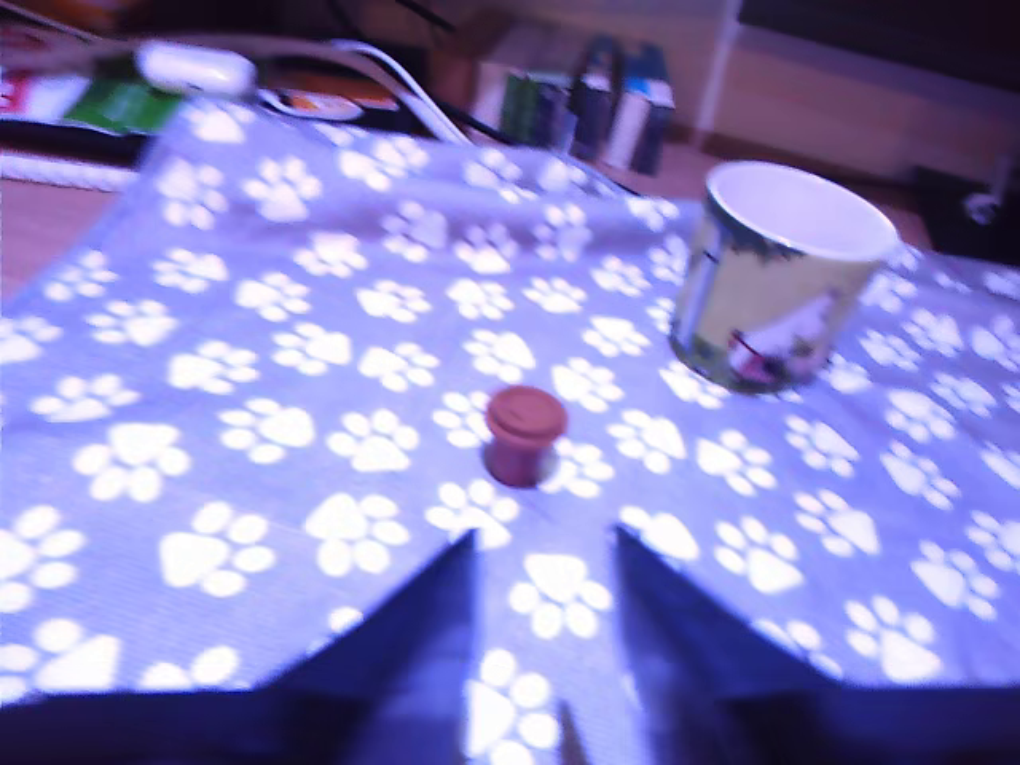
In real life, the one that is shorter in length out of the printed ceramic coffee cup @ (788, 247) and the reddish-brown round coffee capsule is the reddish-brown round coffee capsule.
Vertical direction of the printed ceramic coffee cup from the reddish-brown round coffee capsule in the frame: up
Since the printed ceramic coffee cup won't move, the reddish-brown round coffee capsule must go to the right in the image to meet it.
